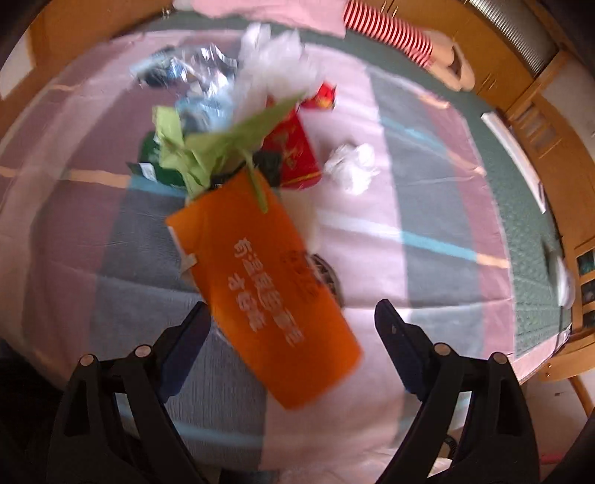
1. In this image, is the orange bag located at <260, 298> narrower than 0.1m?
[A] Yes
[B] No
A
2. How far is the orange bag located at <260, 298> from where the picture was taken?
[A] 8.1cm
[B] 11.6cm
B
